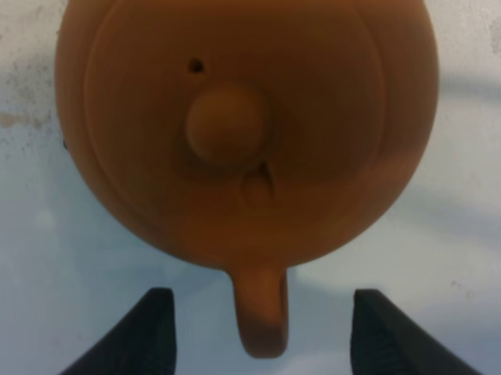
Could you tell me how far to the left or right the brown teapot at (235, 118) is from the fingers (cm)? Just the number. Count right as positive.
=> -0.7
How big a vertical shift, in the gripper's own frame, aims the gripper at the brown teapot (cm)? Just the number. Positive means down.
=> -5.4
